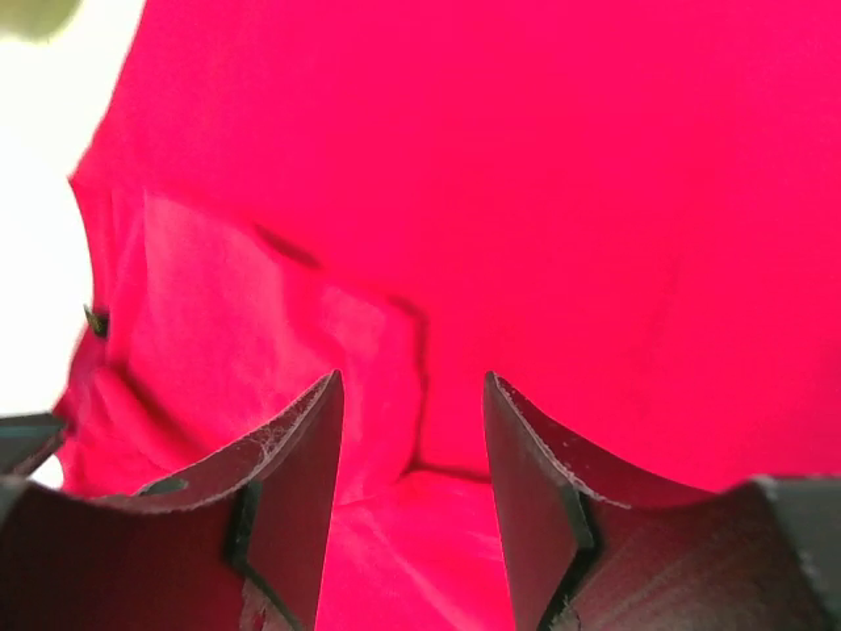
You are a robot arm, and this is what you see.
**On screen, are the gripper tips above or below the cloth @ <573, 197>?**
below

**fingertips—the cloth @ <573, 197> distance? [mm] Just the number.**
83

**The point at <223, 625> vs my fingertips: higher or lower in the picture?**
lower

